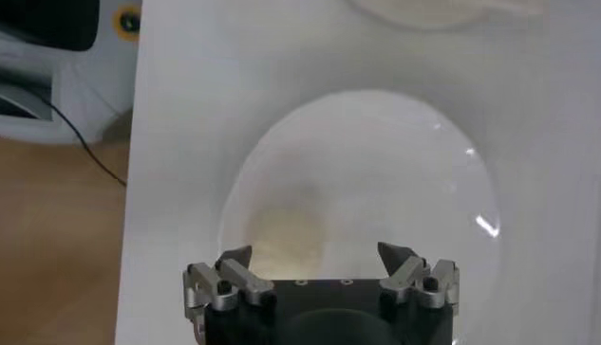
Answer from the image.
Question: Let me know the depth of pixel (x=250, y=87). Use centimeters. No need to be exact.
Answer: Roughly 32 centimeters.

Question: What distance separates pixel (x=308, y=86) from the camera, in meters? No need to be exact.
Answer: Roughly 0.33 meters.

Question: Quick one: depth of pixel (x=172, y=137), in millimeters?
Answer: Roughly 303 millimeters.

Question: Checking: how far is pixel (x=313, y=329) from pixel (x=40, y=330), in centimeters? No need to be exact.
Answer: Roughly 125 centimeters.

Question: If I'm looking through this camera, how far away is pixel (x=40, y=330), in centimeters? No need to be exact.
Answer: Roughly 97 centimeters.

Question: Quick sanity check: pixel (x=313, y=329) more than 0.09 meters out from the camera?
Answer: Yes.

